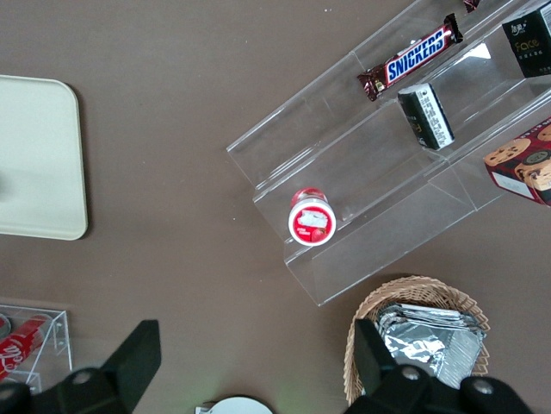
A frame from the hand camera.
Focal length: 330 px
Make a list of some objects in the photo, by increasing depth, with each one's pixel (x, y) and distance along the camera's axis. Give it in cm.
red cookie box: [522, 166], 31.7 cm
small black box: [528, 32], 35.8 cm
small black box: [421, 106], 36.7 cm
white red-lidded jar: [312, 222], 38.2 cm
Snickers candy bar: [376, 79], 45.5 cm
clear plastic bin: [483, 84], 48.0 cm
clear plastic bin: [335, 102], 50.6 cm
silver foil package: [446, 344], 55.4 cm
wicker basket: [413, 290], 56.2 cm
white rectangular tray: [42, 192], 56.5 cm
red soda can: [29, 336], 57.2 cm
red soda can: [5, 325], 62.6 cm
clear acrylic display tray: [47, 366], 66.5 cm

